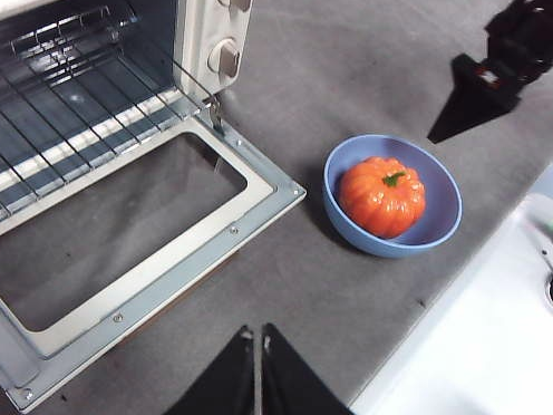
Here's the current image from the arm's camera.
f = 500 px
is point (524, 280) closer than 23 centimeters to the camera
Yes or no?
no
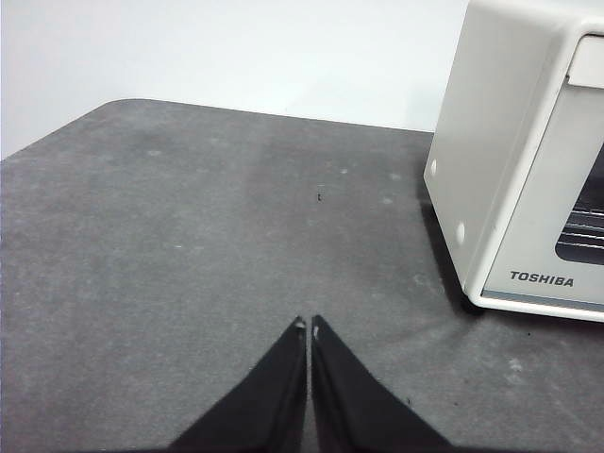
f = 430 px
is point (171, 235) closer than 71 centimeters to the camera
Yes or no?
yes
